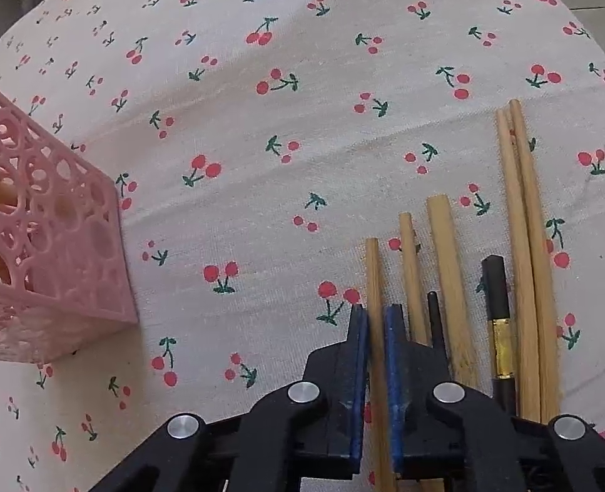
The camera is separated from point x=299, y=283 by 13.3 cm.
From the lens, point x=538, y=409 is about 10.1 cm away.
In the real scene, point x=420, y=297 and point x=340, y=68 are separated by 9.7 cm, point to point.
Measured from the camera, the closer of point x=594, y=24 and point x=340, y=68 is point x=340, y=68.
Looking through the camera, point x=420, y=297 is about 12.1 cm away.
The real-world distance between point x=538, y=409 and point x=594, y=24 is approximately 61.3 cm.
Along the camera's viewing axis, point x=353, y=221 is 13.4 cm out.
